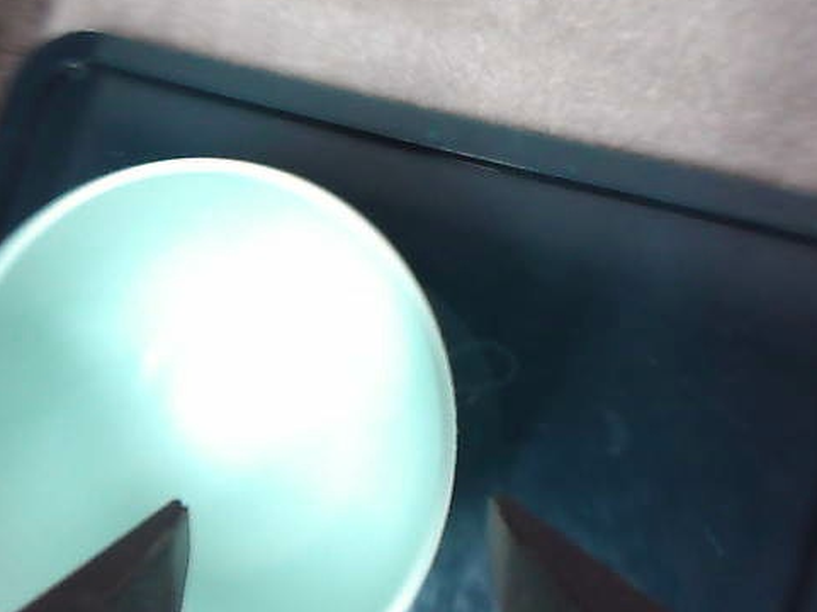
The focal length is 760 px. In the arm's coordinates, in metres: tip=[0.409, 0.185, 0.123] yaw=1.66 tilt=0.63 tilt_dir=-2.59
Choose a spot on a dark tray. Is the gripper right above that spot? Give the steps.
Dark tray: pixel (651, 317)
Spot straight below the gripper: (404, 513)
Gap right in the picture: about 0.056 m
Gap up in the picture: about 0.048 m
Picture right, in the arm's axes = (cos(yaw), sin(yaw)) = (cos(1.66), sin(1.66)) = (-0.089, 0.996)
Picture up, in the arm's axes = (-sin(yaw), cos(yaw)) = (-0.996, -0.089)
Move = gap right * picture right + gap up * picture up = 0.056 * (-0.089, 0.996) + 0.048 * (-0.996, -0.089) = (-0.053, 0.052) m
Goal = tip + move = (0.409, 0.185) + (-0.053, 0.052) = (0.356, 0.237) m
Length of the move = sqrt((-0.053)^2 + 0.052^2) = 0.074 m
Lined up (within 0.02 m)? 0.074 >= 0.02, so no
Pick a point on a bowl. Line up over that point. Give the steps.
Bowl: pixel (197, 332)
Spot straight below the gripper: (404, 513)
Gap right in the picture: about -0.063 m
Gap up in the picture: about 0.047 m
Picture right, in the arm's axes = (cos(yaw), sin(yaw)) = (cos(1.66), sin(1.66)) = (-0.089, 0.996)
Picture up, in the arm's axes = (-sin(yaw), cos(yaw)) = (-0.996, -0.089)
Move = gap right * picture right + gap up * picture up = -0.063 * (-0.089, 0.996) + 0.047 * (-0.996, -0.089) = (-0.041, -0.067) m
Goal = tip + move = (0.409, 0.185) + (-0.041, -0.067) = (0.368, 0.118) m
Length of the move = sqrt((-0.041)^2 + (-0.067)^2) = 0.079 m
Lined up to begin with (within 0.02 m)? 0.079 >= 0.02, so no
